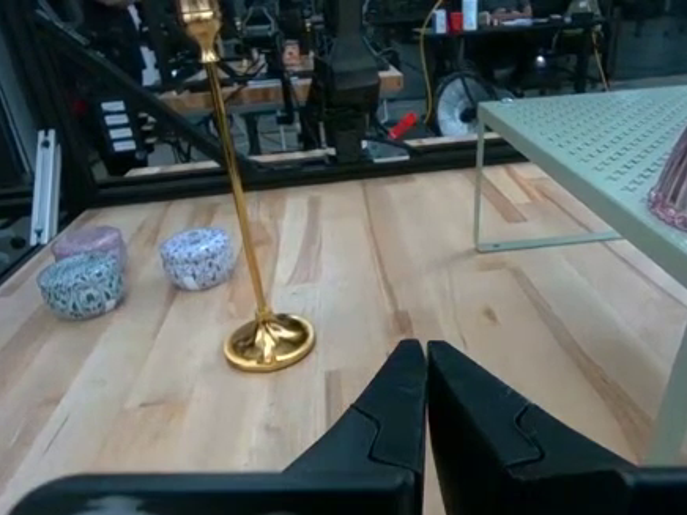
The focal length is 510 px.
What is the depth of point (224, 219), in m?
0.616
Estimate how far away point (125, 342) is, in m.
0.398
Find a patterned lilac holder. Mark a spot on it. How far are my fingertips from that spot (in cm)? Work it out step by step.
Where the fingertips would meet: pixel (436, 369), depth: about 10.9 cm
Patterned lilac holder: pixel (196, 252), depth: about 44.3 cm
Forward = object depth - fingertip depth = 44.3 - 10.9 = 33.4 cm
Right of the fingertips: about -17.6 cm
Down from the fingertips: about -4.4 cm
Total distance = sqrt(forward^2 + right^2 + down^2) = sqrt(33.4^2 + (-17.6)^2 + (-4.4)^2) = 38.0 cm
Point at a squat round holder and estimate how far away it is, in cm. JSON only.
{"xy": [81, 282], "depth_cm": 41.4}
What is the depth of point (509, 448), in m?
0.063
